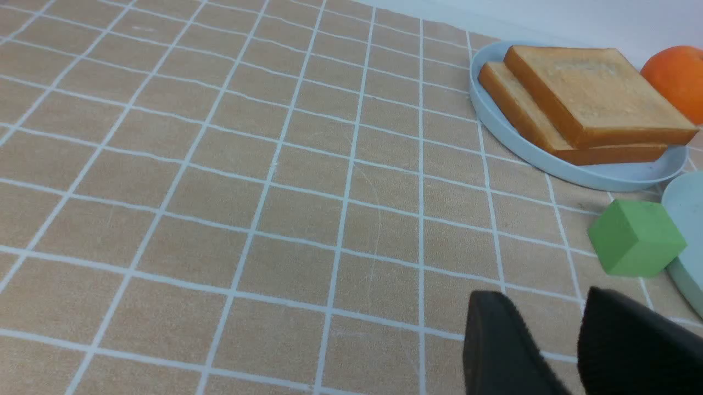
(1) how much deeper in the frame is point (463, 248) than point (168, 361)
Solution: 3.4 in
(2) Given point (419, 353) and point (522, 72), return the one closer to the camera.
Solution: point (419, 353)
(3) Who's closer to the camera, point (23, 92) or point (323, 77)?
Solution: point (23, 92)
(4) Camera distance of point (133, 100)?
Solution: 12.4 in
(5) distance point (522, 72) and point (133, 100)
Solution: 11.5 in
